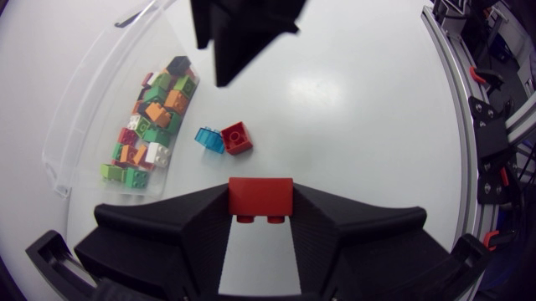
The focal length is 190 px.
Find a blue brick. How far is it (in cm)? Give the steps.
Position in the image: (209, 136)
Edges: (196, 133), (223, 143)
Size in pixels = sqrt((223 - 196)^2 + (143 - 133)^2) = 29 px
Actual size: about 3.9 cm
Distance = focal length * actual size / size in pixels = 190 * 3.9 / 29 = 25.6 cm
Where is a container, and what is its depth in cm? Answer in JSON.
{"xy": [136, 46], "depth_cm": 17.3}
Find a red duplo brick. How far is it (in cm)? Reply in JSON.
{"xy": [260, 195], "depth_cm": 9.3}
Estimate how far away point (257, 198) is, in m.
0.09
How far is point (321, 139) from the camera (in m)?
0.23
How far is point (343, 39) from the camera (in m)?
0.28
